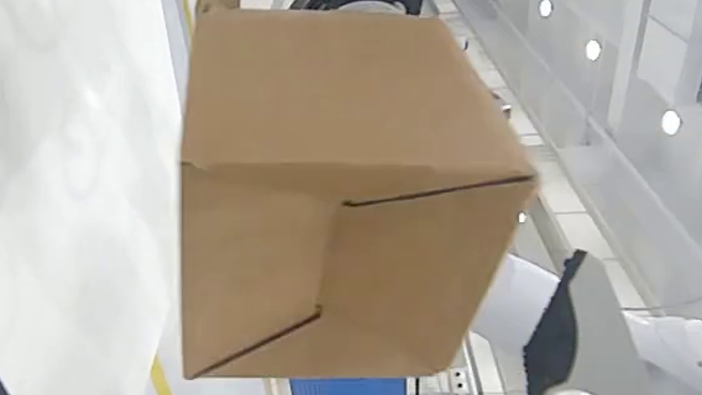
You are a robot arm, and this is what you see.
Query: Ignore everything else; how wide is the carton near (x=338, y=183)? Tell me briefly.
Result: roughly 7.8 cm
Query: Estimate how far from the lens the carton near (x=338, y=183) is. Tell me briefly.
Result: Around 12.8 cm.
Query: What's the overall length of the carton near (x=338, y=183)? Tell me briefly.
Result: My estimate is 11.0 cm.
